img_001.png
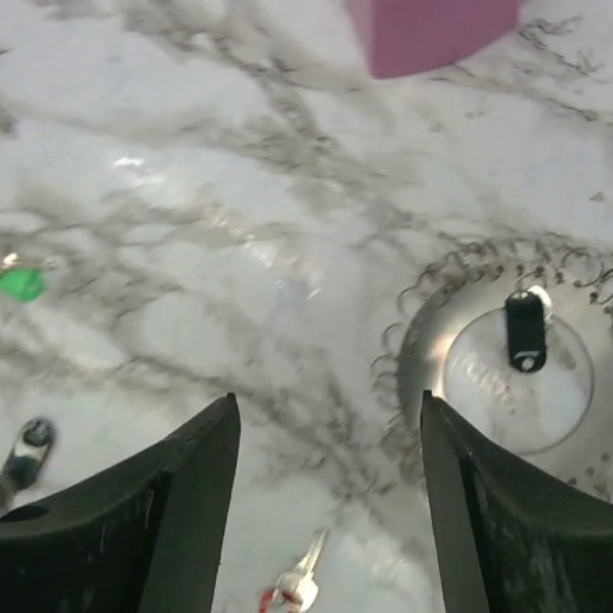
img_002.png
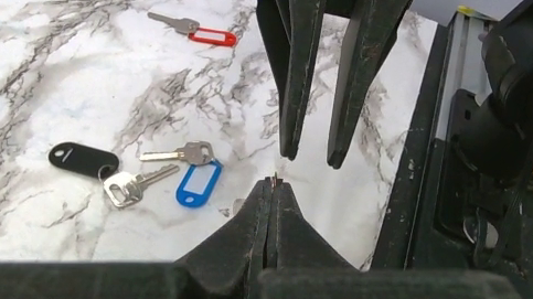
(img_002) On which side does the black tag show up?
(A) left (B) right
A
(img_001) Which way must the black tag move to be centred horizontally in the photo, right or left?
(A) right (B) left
B
